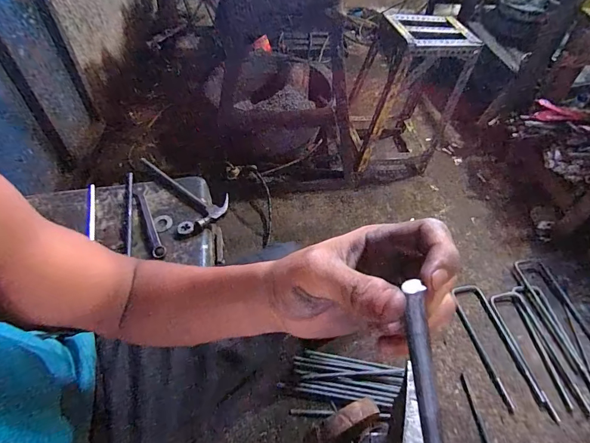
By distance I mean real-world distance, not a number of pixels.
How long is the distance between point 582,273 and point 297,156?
109.2cm

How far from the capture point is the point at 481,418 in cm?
88.7

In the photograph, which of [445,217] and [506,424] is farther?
[445,217]

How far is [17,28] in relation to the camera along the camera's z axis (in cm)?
105.7

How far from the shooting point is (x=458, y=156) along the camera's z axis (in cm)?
159.6

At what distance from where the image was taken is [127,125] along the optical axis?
5.139 ft

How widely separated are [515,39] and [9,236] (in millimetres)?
1961

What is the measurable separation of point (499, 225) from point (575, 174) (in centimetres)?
29.3

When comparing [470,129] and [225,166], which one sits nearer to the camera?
[225,166]

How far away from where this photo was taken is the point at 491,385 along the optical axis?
943mm

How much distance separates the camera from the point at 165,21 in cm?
204.3

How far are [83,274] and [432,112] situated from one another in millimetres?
1479

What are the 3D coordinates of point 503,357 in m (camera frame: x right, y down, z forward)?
(0.614, 0.398, 1.000)

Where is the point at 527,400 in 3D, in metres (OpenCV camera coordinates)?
(0.634, 0.487, 0.923)

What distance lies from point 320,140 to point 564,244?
0.97 m

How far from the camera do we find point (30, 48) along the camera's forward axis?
1.11 metres

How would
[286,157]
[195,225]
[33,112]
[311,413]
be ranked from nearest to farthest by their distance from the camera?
[195,225] → [311,413] → [33,112] → [286,157]

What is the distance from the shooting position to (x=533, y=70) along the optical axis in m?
1.39

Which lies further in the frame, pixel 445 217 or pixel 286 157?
pixel 286 157

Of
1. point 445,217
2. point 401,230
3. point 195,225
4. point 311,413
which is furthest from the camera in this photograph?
point 445,217

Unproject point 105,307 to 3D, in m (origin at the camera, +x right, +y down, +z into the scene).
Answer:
(-0.178, 0.081, 0.335)

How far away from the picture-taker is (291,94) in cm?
151.2

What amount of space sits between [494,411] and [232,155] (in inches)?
50.74
